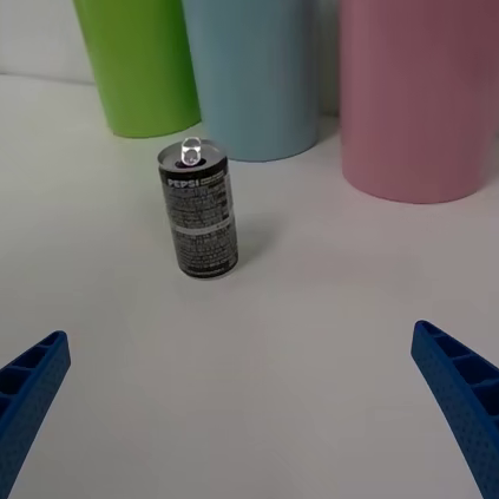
Could you tell me whether the can at (196, 185) would fit into a gap 0.03m wide?
(A) No (B) Yes
Answer:
A
What distance is there between the can at (196, 185) and the pink bin at (426, 46)?
(A) 0.12m (B) 0.22m
Answer:
B
Please, the length of the can at (196, 185)?
(A) 0.23m (B) 0.49m (C) 1.03m (D) 0.11m
Answer:
D
Compare the depth of the pink bin at (426, 46) and the light blue bin at (251, 31); which is closer to the camera?
(A) the pink bin (B) the light blue bin
Answer:
A
How far back from the lens is the can at (196, 185)?
(A) 0.17m (B) 0.33m (C) 0.09m (D) 0.04m
Answer:
B
